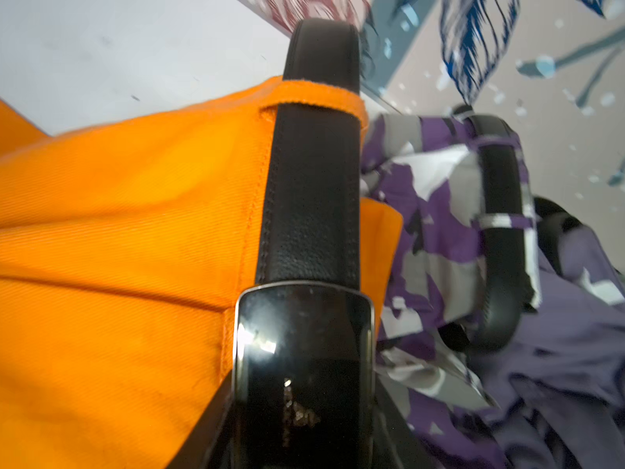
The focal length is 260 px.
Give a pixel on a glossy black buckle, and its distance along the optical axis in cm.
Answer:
(304,357), 7.3 cm

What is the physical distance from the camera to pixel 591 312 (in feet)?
1.039

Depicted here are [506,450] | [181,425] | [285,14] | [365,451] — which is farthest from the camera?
[285,14]

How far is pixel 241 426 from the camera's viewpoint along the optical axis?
70 millimetres

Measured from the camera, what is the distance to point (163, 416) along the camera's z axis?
106mm

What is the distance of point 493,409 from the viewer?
277 mm

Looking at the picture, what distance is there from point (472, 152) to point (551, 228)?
197 mm

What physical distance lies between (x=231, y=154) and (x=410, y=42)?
0.441 meters

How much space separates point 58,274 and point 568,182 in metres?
0.653

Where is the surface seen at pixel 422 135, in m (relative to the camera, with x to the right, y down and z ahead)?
(0.162, -0.137, 0.395)

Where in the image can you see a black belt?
(311, 195)

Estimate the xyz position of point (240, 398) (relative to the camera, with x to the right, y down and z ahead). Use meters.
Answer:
(-0.020, 0.042, 0.071)

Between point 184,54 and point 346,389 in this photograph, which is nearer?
point 346,389

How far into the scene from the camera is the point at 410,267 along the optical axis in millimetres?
315

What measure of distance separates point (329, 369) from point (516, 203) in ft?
0.994

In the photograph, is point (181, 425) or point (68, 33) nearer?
point (181, 425)

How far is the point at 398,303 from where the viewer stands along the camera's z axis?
0.298 meters

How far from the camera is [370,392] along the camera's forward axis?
7.5cm

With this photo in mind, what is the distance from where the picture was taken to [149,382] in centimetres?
10.7
